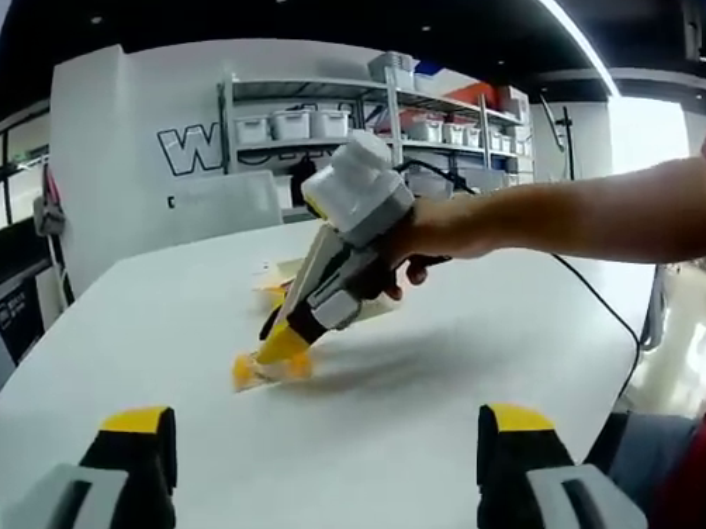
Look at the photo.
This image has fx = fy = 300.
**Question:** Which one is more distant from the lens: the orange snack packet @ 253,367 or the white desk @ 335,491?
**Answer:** I'd go with the orange snack packet.

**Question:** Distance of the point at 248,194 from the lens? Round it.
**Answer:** It's 117 cm away.

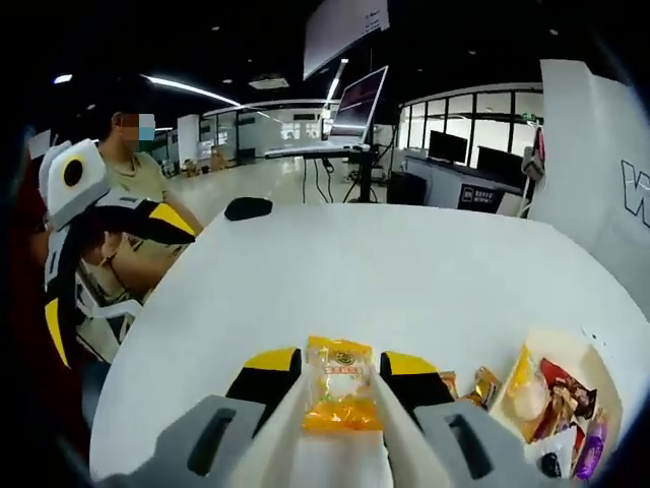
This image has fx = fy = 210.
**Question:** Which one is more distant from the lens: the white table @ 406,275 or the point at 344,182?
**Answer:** I'd go with the point at 344,182.

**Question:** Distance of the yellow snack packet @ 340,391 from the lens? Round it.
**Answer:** It's 11 cm away.

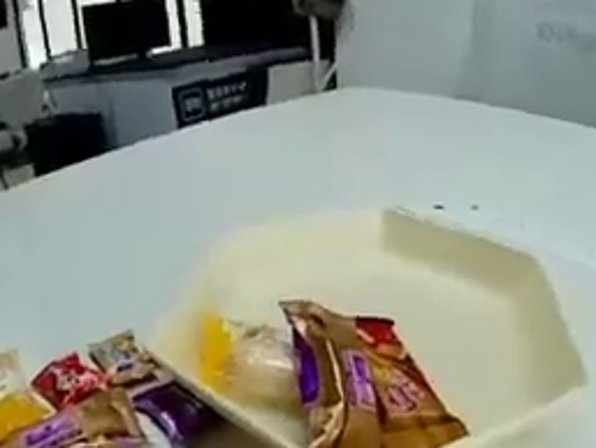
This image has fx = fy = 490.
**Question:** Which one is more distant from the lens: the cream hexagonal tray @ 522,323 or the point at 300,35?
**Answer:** I'd go with the point at 300,35.

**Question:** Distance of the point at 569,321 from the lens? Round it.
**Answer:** It's 21 cm away.

